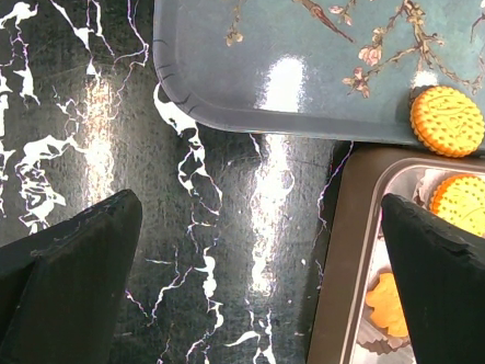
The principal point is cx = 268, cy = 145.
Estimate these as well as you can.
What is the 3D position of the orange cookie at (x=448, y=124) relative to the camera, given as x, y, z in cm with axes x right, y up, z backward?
(10.9, 1.3, -25.9)
